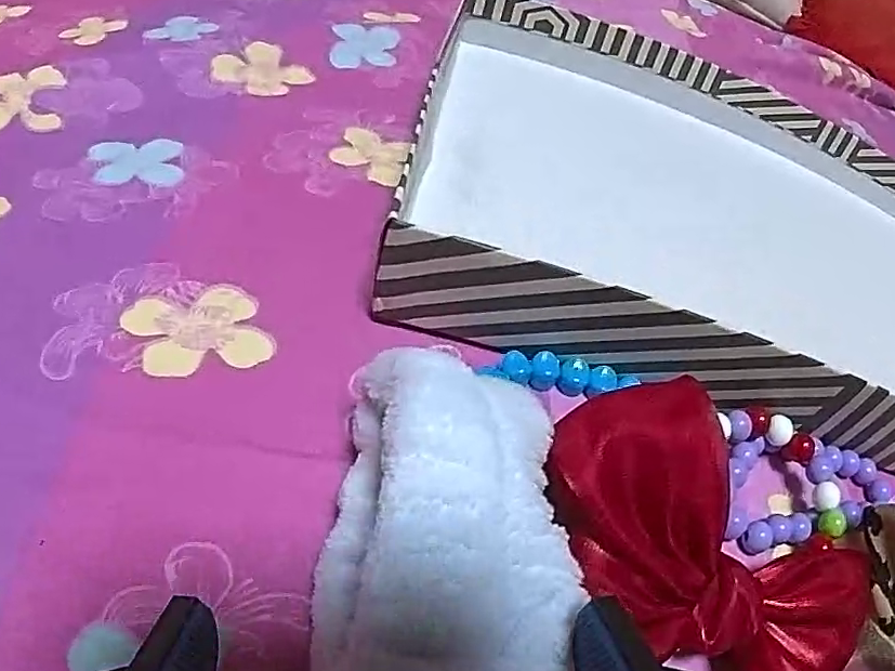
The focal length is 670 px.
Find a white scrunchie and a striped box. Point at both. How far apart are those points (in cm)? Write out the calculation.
White scrunchie: at (446, 605), depth ≈ 10.9 cm
Striped box: at (451, 287), depth ≈ 17.7 cm
Gap across the image ≈ 6.9 cm
Depth gap = 17.7 - 10.9 = 6.8 cm
Straight-line distance = √(gap across the image² + depth gap²) = √(6.9² + 6.8²) = 9.7 cm
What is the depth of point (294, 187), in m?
0.22
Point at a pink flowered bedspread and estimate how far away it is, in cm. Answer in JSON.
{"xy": [37, 390], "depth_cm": 16.3}
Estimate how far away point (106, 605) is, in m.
0.14
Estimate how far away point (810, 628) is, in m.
0.14
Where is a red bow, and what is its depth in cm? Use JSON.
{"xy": [639, 463], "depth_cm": 14.5}
